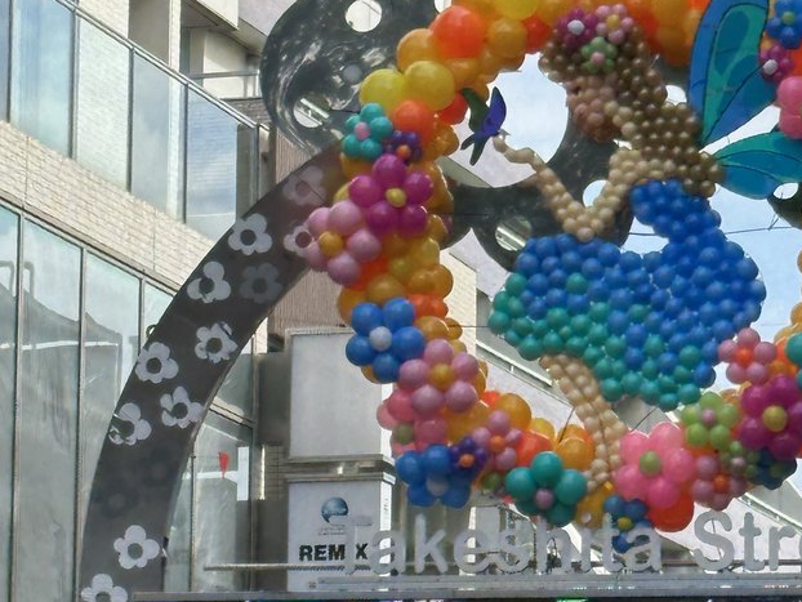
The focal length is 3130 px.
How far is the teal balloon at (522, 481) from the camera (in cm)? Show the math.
Edges: (520, 466), (520, 499)
Actual size: about 18.8 cm
Size in pixels = 499 - 466 = 33 px
Depth = focal length * actual size / size in pixels = 3130 * 18.8 / 33 = 1783.2 cm
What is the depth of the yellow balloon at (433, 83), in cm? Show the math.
Edges: (405, 87), (456, 87)
Actual size: about 28.8 cm
Size in pixels = 456 - 405 = 51 px
Depth = focal length * actual size / size in pixels = 3130 * 28.8 / 51 = 1767.5 cm
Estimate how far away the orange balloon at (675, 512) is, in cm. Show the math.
Edges: (652, 522), (694, 506)
Actual size: about 25.5 cm
Size in pixels = sqrt((694 - 652)^2 + (522 - 506)^2) = 45 px
Depth = focal length * actual size / size in pixels = 3130 * 25.5 / 45 = 1773.7 cm
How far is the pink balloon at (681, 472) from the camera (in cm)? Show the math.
Edges: (680, 447), (680, 496)
Actual size: about 27.4 cm
Size in pixels = 496 - 447 = 49 px
Depth = focal length * actual size / size in pixels = 3130 * 27.4 / 49 = 1750.2 cm
